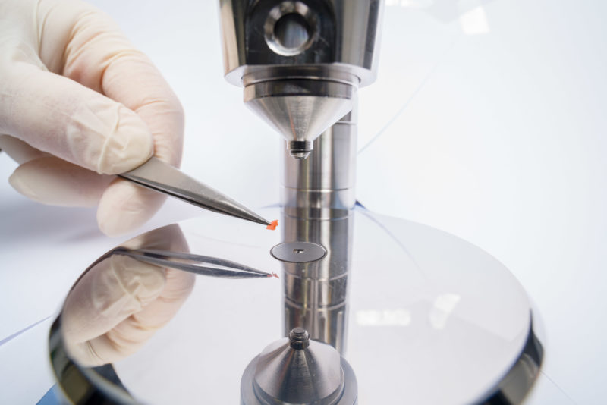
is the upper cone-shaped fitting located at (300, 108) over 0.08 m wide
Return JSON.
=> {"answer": false}
